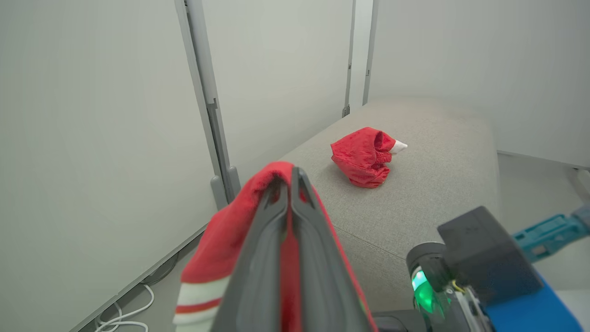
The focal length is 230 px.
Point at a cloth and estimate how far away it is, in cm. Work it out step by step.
Pixel: (363, 149)
Opposite edges: (341, 139), (389, 171)
Apparent span = sqrt((389 - 341)^2 + (171 - 139)^2) = 58 px
Real span ≈ 12.4 cm
Distance = focal length * real span / apparent span = 230 * 12.4 / 58 = 49.2 cm
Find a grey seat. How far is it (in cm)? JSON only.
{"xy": [441, 182], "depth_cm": 49.3}
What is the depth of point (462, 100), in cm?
119.5
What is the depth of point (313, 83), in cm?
116.0
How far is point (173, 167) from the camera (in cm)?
64.8
